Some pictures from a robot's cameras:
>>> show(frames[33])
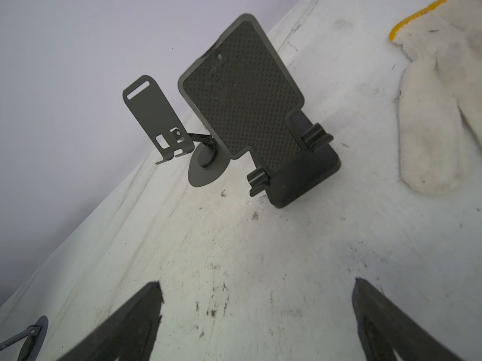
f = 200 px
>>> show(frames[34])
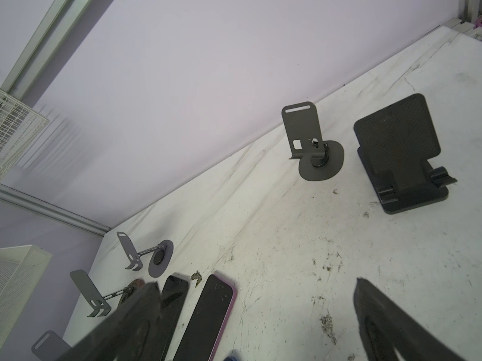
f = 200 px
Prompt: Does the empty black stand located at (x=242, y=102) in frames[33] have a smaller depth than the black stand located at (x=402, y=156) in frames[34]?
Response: Yep

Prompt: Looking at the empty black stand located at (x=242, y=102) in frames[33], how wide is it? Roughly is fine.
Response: About 69 millimetres

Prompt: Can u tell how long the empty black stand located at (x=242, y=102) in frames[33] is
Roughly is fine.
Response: About 126 millimetres

